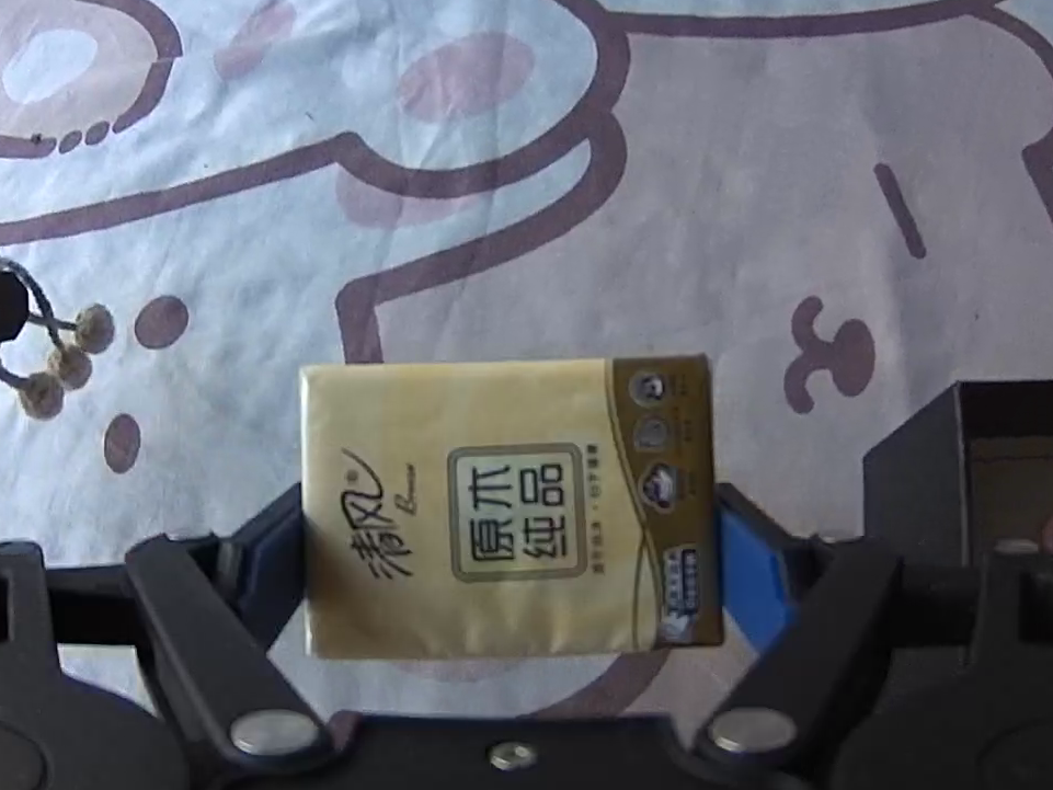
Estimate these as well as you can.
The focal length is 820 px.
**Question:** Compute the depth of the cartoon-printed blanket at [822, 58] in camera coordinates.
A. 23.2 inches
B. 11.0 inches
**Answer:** B

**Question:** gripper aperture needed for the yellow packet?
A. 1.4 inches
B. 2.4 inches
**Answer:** B

